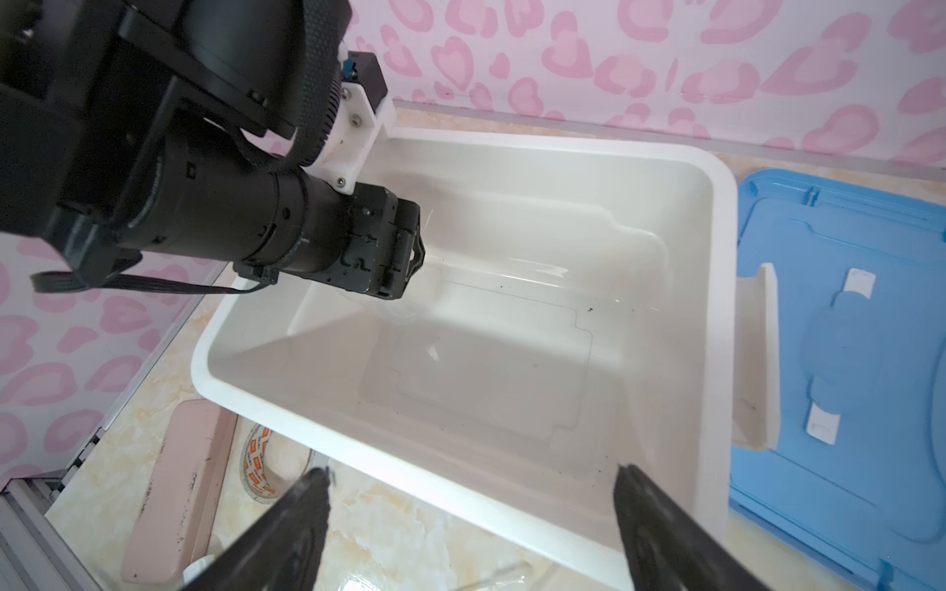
Prompt: Gripper's trailing side when heading for the blue lid, camera view: right or left? Return JSON.
Response: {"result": "left"}

Prompt: Would a person facing the camera need to reach to their right to get the blue lid? Return JSON.
Response: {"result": "no"}

